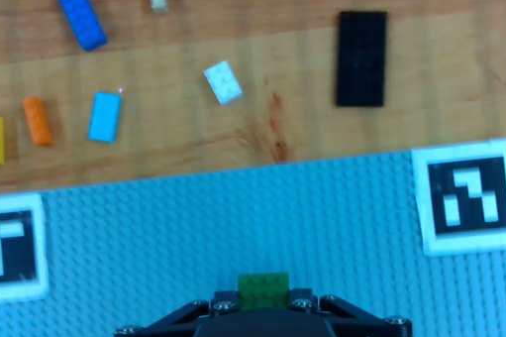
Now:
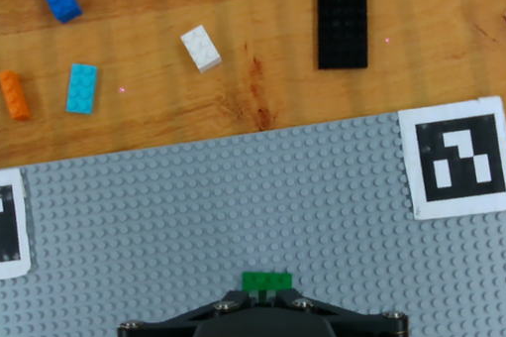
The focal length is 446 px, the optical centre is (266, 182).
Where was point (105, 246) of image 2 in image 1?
[123, 272]
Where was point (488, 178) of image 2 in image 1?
[495, 218]
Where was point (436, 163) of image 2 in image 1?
[446, 201]
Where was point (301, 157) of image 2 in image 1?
[316, 190]
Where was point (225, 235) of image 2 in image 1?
[239, 263]
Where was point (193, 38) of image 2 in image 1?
[216, 73]
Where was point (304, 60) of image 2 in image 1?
[323, 97]
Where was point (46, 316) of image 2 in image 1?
[60, 335]
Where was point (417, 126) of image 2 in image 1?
[429, 165]
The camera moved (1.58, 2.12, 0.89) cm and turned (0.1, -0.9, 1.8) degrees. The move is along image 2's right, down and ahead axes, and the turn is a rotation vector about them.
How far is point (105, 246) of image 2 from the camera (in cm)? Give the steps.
In image 1: (123, 272)
Lens distortion: small
Corrected for the turn = (123, 272) rotated by (-0.1, 0.9, -1.8) degrees = (134, 277)
Parallax in y = 277 - 246 = 31 px
Pixels from centre = 277 - 182 = 95 px
Depth = (focal length * move down - pixels from centre * move ahead) / parallax = (446 * 2.12 - 95 * 0.89) / 31 = (945.52 - 84.55) / 31 = 860.97 / 31 = 27.8 cm
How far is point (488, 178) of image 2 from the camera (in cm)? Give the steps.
In image 1: (495, 218)
Lens distortion: small
Corrected for the turn = (495, 218) rotated by (-0.1, 0.9, -1.8) degrees = (505, 212)
Parallax in y = 212 - 178 = 34 px
Pixels from centre = 212 - 182 = 30 px
Depth = (focal length * move down - pixels from centre * move ahead) / parallax = (446 * 2.12 - 30 * 0.89) / 34 = (945.52 - 26.7) / 34 = 918.82 / 34 = 27.0 cm
